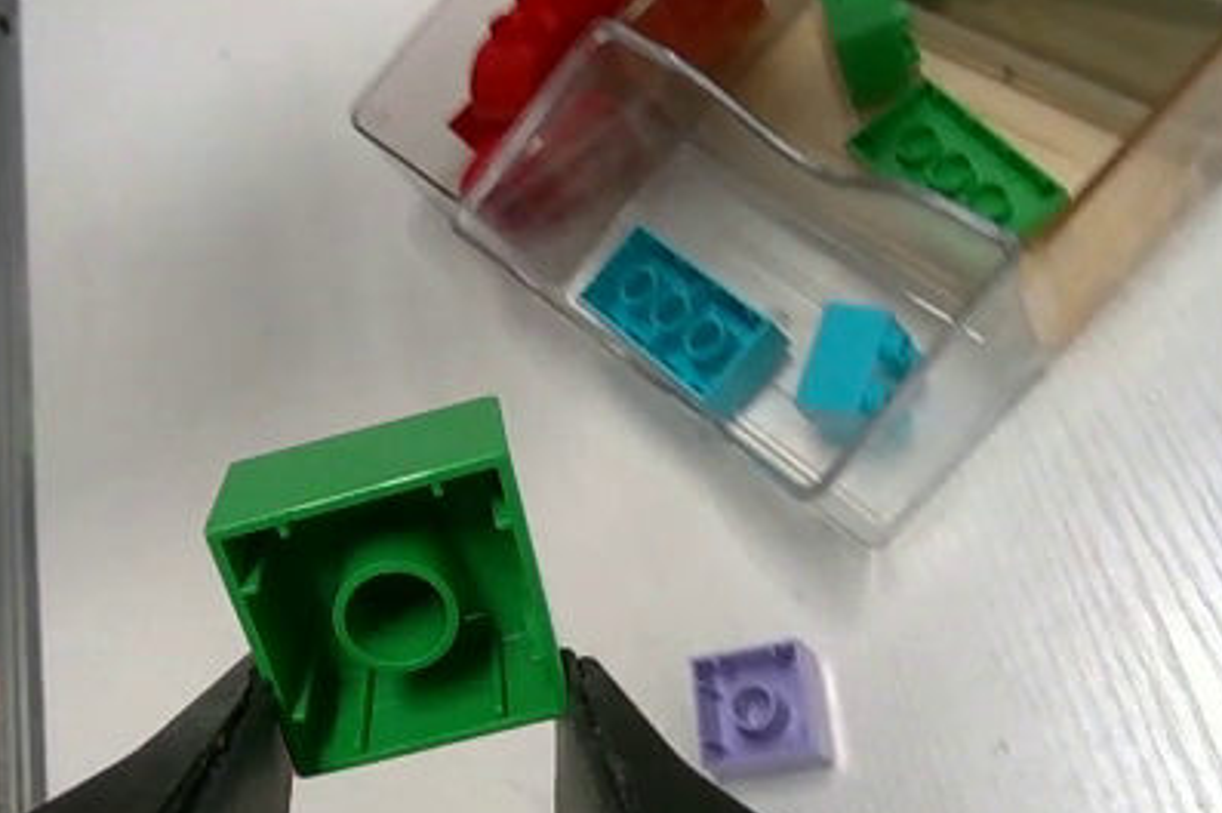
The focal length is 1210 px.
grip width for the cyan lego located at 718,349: 32 millimeters
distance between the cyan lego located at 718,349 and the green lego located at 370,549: 259 millimeters
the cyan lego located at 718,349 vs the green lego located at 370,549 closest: the green lego
